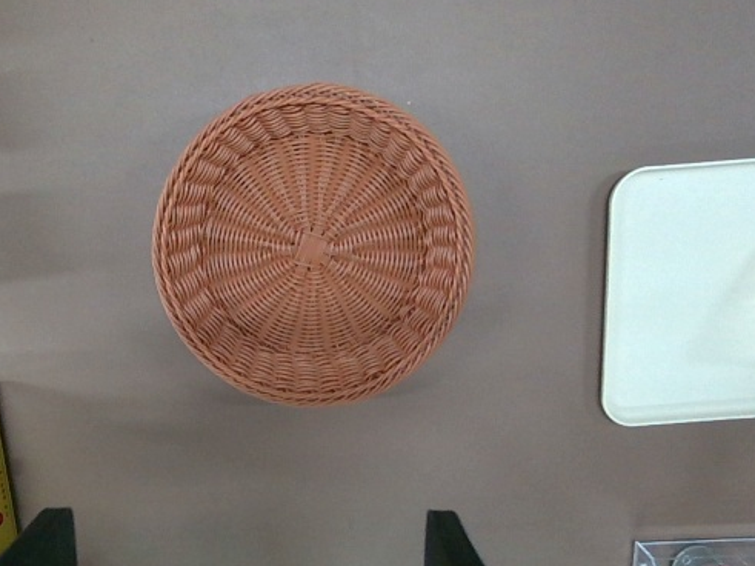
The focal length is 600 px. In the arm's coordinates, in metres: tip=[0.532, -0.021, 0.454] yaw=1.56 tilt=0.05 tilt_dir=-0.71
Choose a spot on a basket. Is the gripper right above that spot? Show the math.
Basket: at (314, 242)
Spot straight below the gripper: (299, 289)
Offset right in the image ≈ 0.015 m
Offset up in the image ≈ 0.047 m
Image right, in the arm's axes = (cos(yaw), sin(yaw)) = (cos(1.56), sin(1.56)) = (0.011, 1.000)
Image up, in the arm's axes = (-sin(yaw), cos(yaw)) = (-1.000, 0.011)
Move = offset right * image right + offset up * image up = 0.015 * (0.011, 1.000) + 0.047 * (-1.000, 0.011) = (-0.047, 0.016) m
Goal = tip + move = (0.532, -0.021) + (-0.047, 0.016) = (0.485, -0.005) m
Length of the move = sqrt((-0.047)^2 + 0.016^2) = 0.050 m
Lined up (within 0.02 m)? 0.050 >= 0.02, so no
